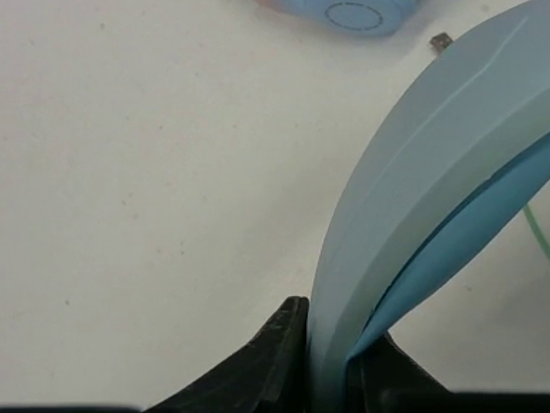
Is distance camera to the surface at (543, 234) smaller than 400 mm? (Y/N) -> Y.
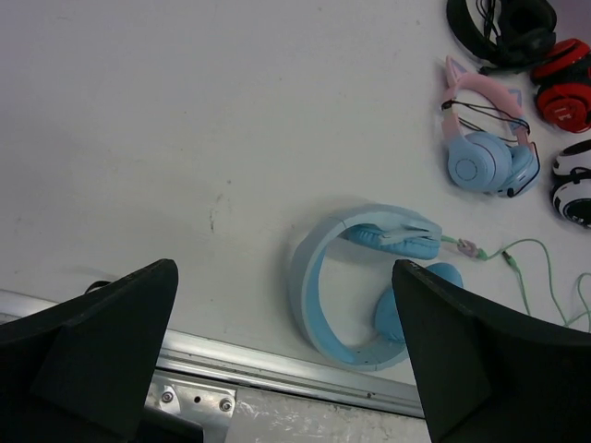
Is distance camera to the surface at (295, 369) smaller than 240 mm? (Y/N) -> N.
